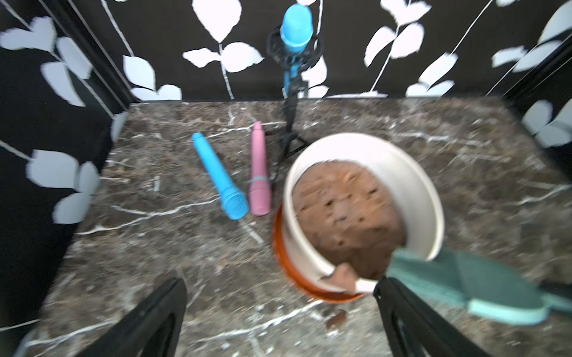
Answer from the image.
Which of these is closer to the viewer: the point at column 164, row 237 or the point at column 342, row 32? That's the point at column 164, row 237.
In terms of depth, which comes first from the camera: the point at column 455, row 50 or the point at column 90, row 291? the point at column 90, row 291
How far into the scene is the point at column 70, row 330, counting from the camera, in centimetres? About 32.2 centimeters.
